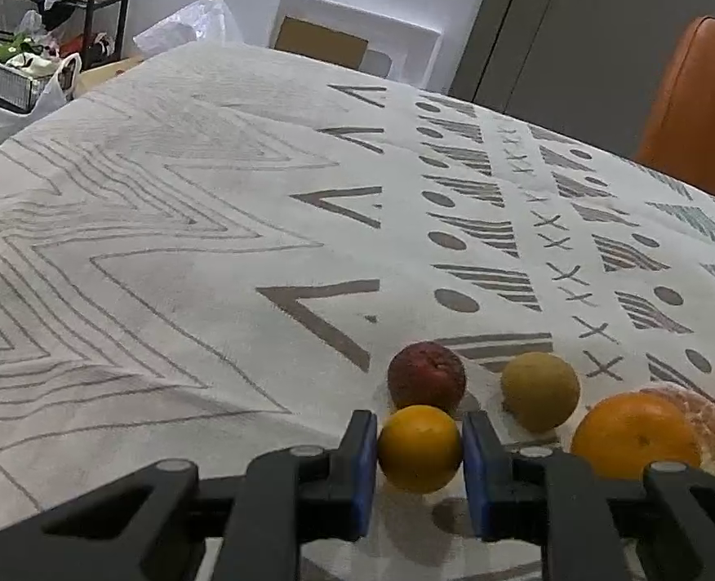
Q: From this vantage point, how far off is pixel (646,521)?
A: 8.6 centimeters.
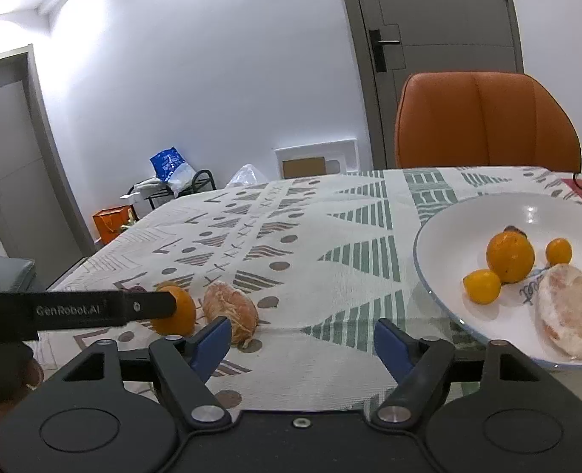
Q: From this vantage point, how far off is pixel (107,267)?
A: 38.5 centimeters.
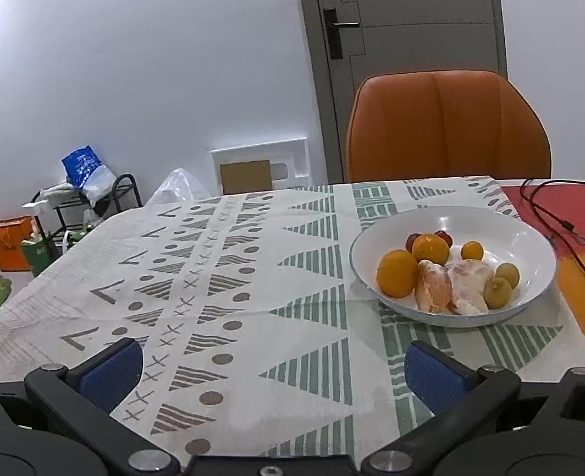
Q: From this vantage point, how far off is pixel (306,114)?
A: 181.5 centimeters.
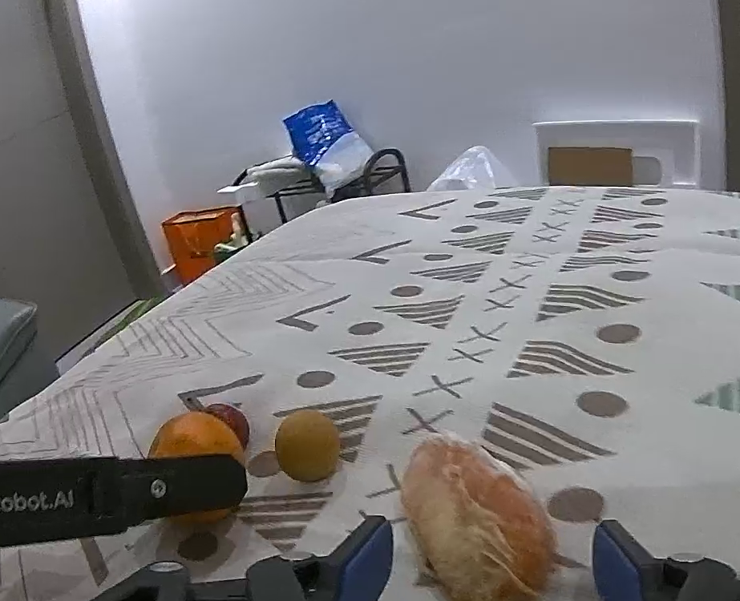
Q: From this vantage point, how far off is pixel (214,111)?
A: 231.3 centimeters.
